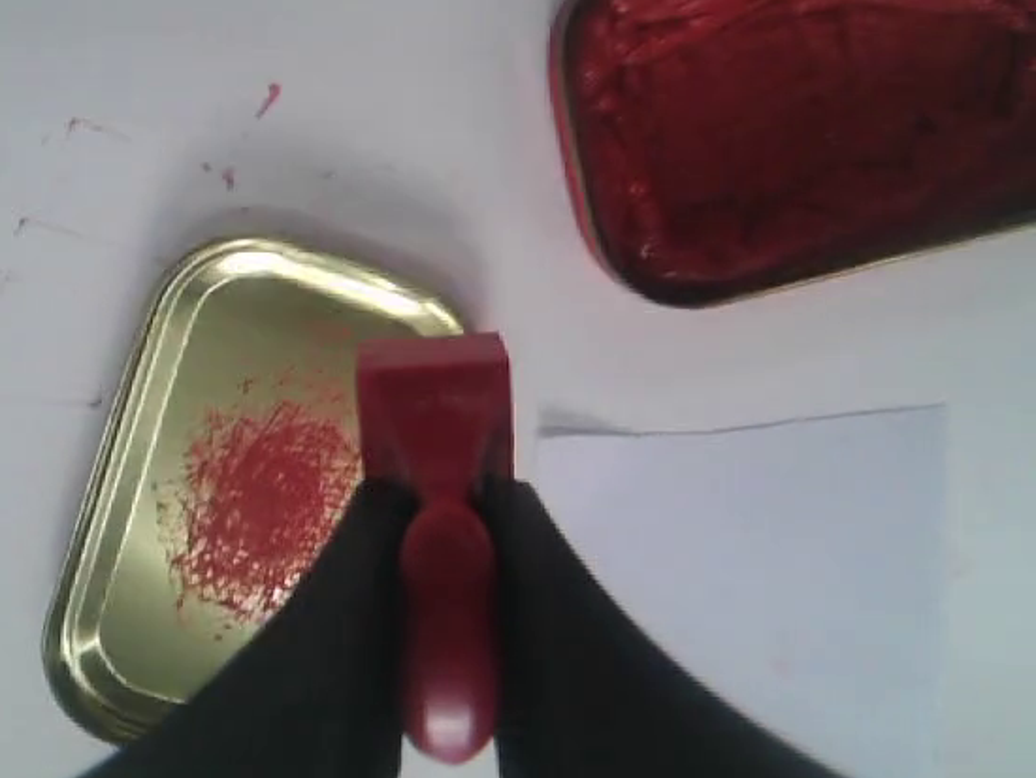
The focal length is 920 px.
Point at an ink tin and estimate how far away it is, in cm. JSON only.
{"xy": [571, 136], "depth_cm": 21.4}
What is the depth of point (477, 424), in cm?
11.6
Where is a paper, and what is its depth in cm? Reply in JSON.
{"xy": [754, 569], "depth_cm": 24.7}
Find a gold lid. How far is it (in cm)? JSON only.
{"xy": [140, 477], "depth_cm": 23.6}
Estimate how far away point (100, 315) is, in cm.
22.9
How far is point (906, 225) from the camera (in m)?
0.216
